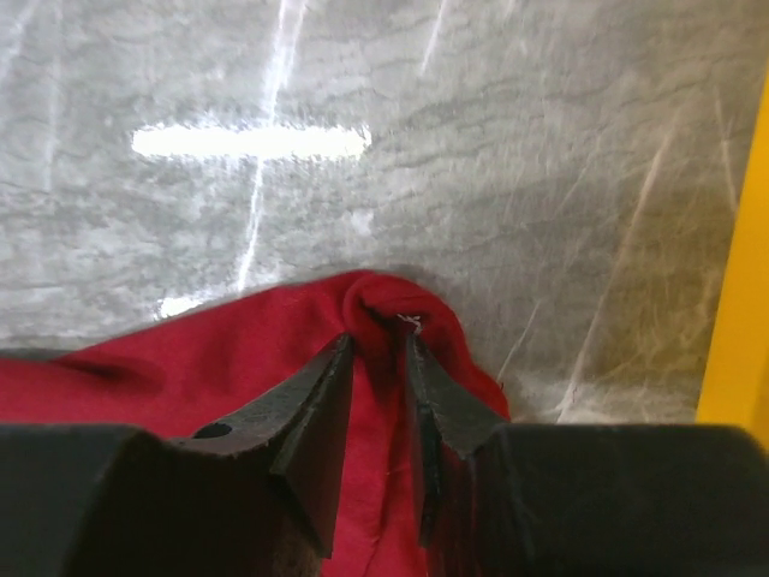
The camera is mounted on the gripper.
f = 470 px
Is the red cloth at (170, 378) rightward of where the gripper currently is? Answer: no
